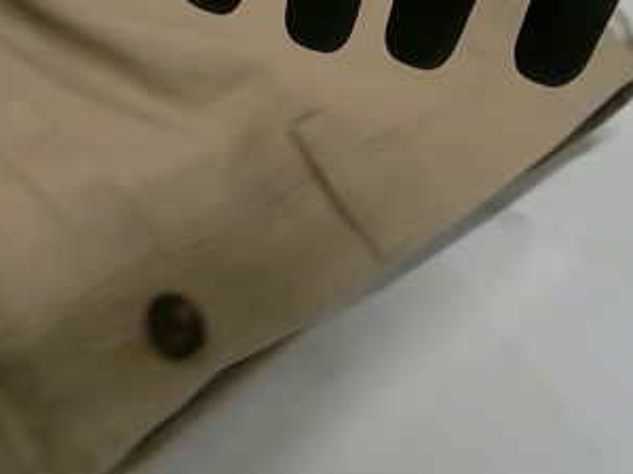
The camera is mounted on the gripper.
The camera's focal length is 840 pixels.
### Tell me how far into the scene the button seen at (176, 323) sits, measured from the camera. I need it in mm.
253 millimetres

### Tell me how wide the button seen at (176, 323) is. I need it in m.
0.018 metres

